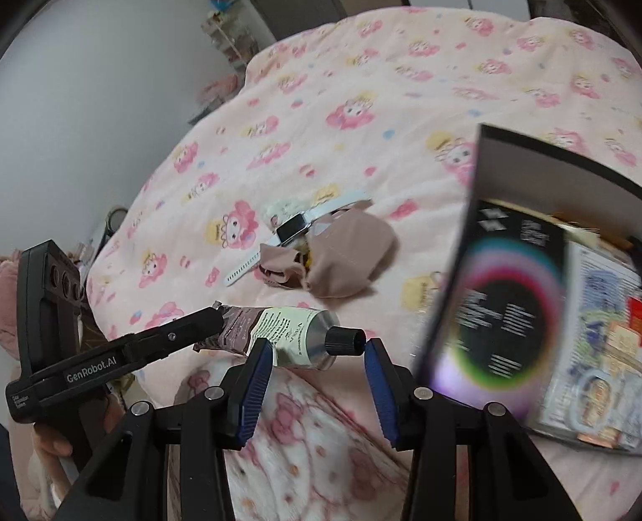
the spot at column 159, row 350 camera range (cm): 11.6
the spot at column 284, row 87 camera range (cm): 58.6
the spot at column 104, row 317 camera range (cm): 38.7
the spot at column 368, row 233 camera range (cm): 27.1
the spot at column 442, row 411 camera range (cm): 6.2
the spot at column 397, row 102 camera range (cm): 35.8
